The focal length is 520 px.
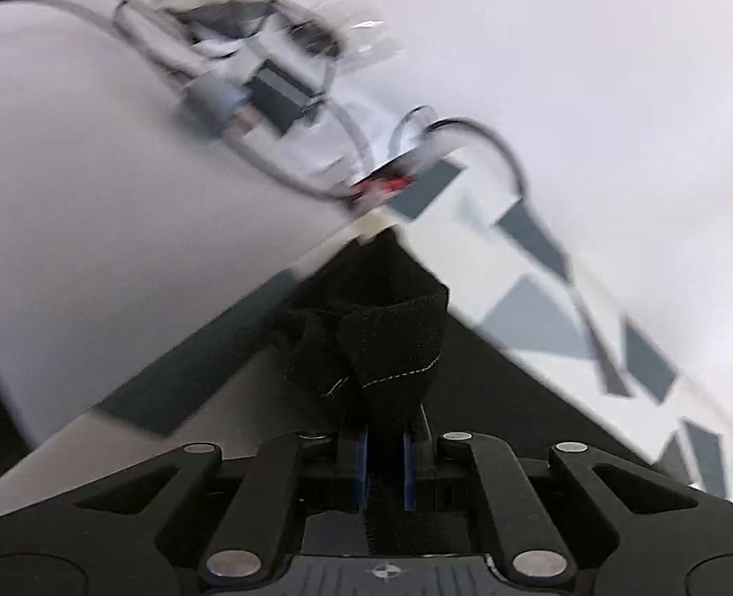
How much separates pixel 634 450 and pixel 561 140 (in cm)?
33.9

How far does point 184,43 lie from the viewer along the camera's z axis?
41.9 cm

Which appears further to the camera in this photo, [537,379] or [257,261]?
[537,379]

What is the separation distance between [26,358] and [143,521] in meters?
0.14

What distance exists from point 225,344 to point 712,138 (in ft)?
1.73

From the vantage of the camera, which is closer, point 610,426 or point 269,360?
point 269,360

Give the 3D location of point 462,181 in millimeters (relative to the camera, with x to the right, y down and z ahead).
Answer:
(99, -121, 533)

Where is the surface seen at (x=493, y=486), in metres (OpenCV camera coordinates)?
(0.020, 0.031, 0.080)

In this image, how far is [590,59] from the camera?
0.49 meters

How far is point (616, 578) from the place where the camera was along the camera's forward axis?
5.4 centimetres

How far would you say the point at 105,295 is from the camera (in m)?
0.20

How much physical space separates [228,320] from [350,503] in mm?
162

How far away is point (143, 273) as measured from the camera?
22.4 cm

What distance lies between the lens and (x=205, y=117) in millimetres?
306

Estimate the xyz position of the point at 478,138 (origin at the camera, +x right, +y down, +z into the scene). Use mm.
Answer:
(126, -182, 572)

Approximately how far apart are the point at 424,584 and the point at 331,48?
22.79 inches

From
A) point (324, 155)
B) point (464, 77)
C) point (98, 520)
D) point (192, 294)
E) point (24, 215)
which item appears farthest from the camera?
point (464, 77)

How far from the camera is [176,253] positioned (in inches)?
9.59

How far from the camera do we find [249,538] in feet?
0.22

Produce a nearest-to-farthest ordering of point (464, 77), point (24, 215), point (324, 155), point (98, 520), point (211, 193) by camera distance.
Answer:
point (98, 520), point (24, 215), point (211, 193), point (324, 155), point (464, 77)

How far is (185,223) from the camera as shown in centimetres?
25.8

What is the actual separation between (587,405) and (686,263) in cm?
26.1

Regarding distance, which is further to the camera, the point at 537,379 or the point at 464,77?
the point at 464,77
